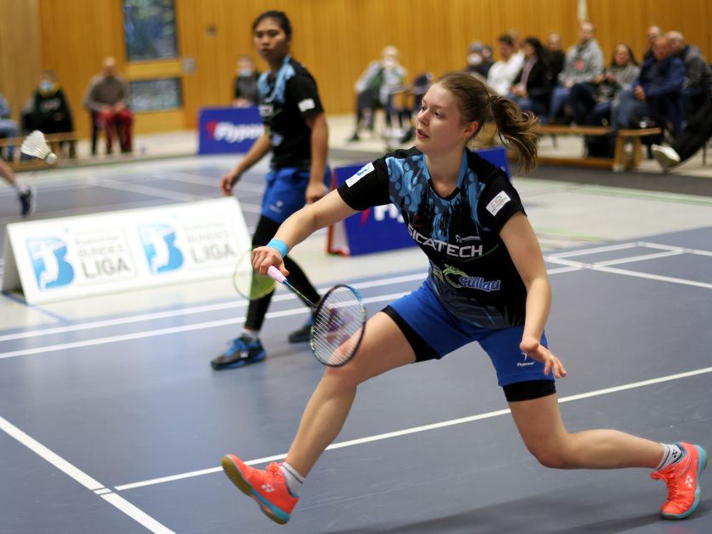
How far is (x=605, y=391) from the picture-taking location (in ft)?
17.1

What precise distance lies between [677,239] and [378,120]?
737 inches

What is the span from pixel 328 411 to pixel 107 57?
23.0 m

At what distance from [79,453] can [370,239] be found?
5045 millimetres

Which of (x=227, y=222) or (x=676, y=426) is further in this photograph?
(x=227, y=222)

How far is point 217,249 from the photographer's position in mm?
8940

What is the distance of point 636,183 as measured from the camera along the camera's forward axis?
13.0 metres

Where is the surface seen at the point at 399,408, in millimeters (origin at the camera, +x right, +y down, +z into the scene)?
(205, 672, 5191)

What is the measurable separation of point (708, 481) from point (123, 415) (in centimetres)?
278

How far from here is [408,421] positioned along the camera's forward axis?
4964mm

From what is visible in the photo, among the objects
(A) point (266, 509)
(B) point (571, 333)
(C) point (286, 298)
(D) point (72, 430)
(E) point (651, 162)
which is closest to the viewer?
(A) point (266, 509)

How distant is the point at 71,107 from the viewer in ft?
82.5

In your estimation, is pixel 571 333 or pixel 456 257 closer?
pixel 456 257

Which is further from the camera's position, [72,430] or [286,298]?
[286,298]

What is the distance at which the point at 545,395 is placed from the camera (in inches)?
139

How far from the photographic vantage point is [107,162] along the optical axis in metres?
19.5

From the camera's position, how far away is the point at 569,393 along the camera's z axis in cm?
524

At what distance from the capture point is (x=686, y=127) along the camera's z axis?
1376 cm

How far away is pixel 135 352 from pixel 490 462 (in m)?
2.97

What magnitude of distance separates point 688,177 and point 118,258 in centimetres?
746

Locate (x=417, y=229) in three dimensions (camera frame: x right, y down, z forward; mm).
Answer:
(205, -124, 3630)

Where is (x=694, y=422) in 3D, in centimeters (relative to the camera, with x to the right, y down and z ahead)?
(144, 66, 463)

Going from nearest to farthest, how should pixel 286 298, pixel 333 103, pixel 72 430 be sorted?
pixel 72 430 → pixel 286 298 → pixel 333 103
